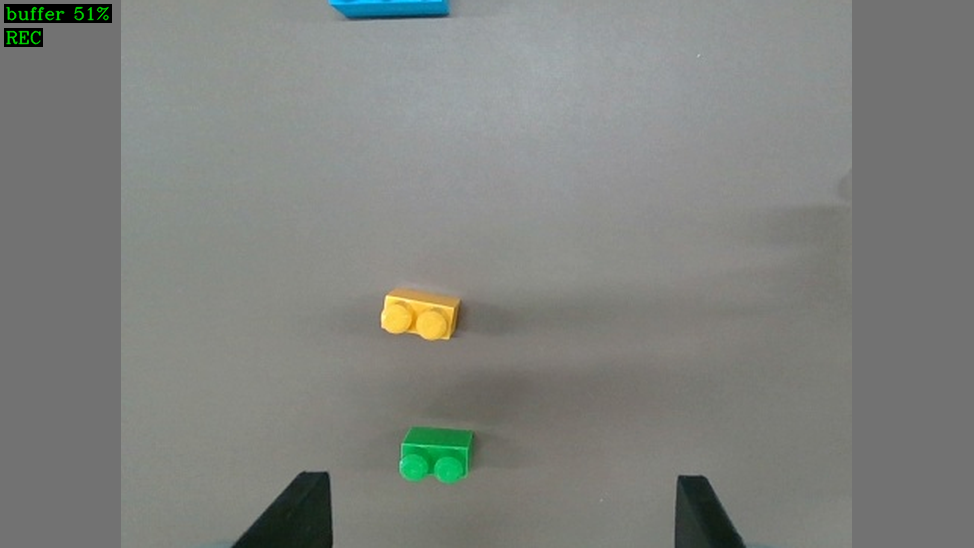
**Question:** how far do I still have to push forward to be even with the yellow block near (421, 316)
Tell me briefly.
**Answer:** About 351mm.

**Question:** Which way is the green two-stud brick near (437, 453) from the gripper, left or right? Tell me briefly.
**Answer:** Left, as far as I can tell.

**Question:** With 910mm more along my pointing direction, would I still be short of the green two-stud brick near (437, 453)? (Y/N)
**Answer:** N

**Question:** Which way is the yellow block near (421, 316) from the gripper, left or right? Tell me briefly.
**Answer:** Left, I think.

